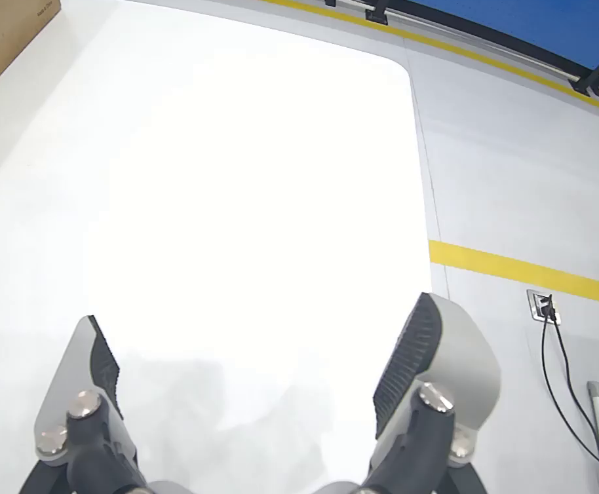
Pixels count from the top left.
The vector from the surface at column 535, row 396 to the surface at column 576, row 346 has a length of 32.0 cm.
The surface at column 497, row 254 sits 126.2 cm from the camera.
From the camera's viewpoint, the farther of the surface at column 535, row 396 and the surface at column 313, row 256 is the surface at column 535, row 396.
